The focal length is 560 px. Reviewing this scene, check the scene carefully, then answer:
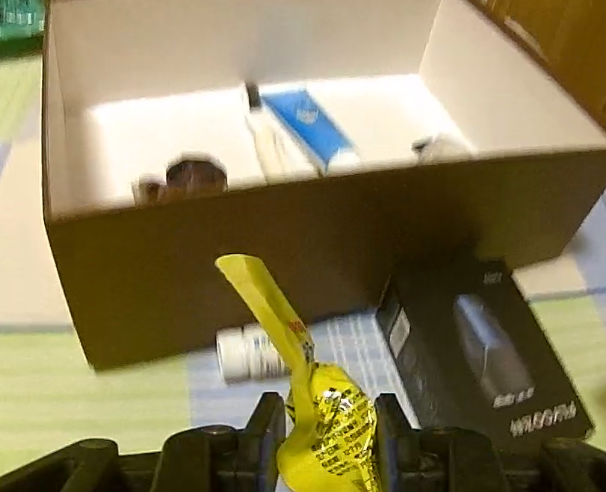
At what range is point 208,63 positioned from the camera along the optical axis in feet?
1.460

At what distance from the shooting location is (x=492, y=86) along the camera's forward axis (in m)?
0.434

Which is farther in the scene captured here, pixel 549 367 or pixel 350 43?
pixel 350 43

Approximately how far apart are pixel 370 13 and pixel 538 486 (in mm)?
449

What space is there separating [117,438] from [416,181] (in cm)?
20.0

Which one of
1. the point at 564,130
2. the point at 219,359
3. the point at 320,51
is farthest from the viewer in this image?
the point at 320,51

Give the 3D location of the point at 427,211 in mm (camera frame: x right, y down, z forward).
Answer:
(64, -18, 284)

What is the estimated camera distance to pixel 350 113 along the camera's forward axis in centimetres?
47.7

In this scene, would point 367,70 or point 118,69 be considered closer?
point 118,69

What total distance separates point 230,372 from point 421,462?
0.674 ft

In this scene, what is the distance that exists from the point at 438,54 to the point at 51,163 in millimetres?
379

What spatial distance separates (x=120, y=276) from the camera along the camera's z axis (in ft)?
0.784

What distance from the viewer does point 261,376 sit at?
29.8 cm

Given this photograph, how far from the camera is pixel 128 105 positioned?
443 millimetres

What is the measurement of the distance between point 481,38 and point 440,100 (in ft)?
0.282

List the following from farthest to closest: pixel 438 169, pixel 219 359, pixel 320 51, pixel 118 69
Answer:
1. pixel 320 51
2. pixel 118 69
3. pixel 219 359
4. pixel 438 169

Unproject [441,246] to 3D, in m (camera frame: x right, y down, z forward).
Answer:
(0.081, 0.000, 0.318)

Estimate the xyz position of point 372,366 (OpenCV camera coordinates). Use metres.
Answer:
(0.040, 0.070, 0.319)

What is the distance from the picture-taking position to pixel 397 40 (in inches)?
19.32

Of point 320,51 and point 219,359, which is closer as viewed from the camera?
point 219,359

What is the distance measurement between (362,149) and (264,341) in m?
0.211

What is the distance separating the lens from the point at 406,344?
300 millimetres

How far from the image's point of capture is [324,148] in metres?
0.415
